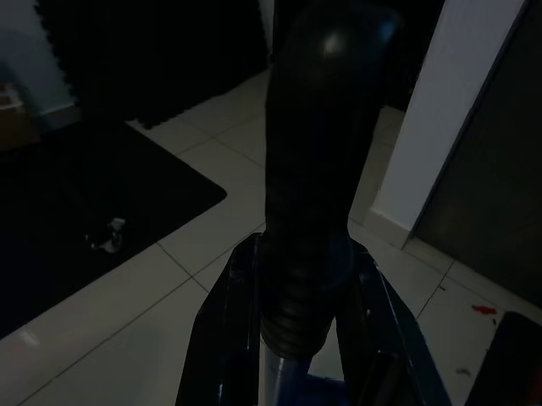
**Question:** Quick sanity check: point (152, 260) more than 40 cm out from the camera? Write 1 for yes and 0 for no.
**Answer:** 1

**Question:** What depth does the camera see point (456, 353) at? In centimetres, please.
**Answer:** 82.7 cm

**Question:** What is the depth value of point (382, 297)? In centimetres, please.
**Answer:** 7.0 cm

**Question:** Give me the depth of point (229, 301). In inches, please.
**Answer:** 2.9 in

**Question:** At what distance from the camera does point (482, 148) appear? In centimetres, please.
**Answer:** 82.7 cm

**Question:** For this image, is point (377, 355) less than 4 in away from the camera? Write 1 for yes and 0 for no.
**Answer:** 1

